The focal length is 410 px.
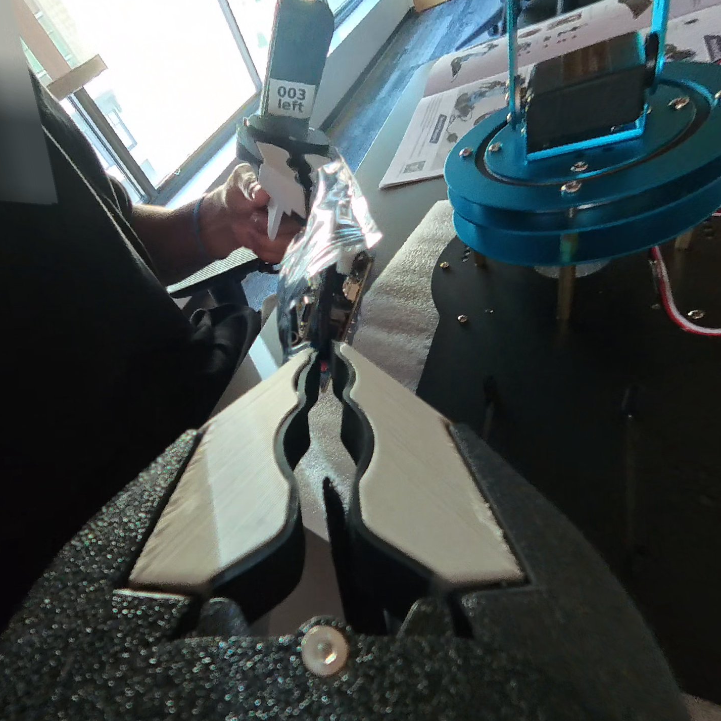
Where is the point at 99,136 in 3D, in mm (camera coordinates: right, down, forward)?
(-1110, -936, 1711)

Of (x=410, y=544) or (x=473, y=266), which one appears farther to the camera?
(x=473, y=266)

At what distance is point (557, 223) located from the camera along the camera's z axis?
18.1 cm

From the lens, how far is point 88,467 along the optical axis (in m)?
0.304

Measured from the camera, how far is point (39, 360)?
276mm

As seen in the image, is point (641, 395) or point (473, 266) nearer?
point (641, 395)

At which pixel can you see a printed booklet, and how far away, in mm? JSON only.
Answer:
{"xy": [438, 126], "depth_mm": 474}

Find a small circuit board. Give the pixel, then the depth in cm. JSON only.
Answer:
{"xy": [335, 304], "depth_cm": 14.3}

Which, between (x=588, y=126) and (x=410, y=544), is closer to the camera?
(x=410, y=544)

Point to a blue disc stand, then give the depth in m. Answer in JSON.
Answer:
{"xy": [600, 179], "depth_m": 0.174}

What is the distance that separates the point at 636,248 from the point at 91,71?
1.932 meters

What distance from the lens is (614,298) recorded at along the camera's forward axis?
221 mm

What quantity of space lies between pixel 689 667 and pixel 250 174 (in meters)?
0.405

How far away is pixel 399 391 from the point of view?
10.9cm

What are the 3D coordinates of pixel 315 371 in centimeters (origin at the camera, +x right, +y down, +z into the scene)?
(-1.5, 0.4, 12.4)

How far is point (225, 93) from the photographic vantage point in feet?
7.989

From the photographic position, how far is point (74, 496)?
0.294 metres

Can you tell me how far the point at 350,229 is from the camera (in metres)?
0.156

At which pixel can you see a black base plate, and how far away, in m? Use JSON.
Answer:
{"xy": [606, 404], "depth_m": 0.184}

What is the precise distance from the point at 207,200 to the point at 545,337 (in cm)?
37.9

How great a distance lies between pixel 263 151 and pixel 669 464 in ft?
1.038
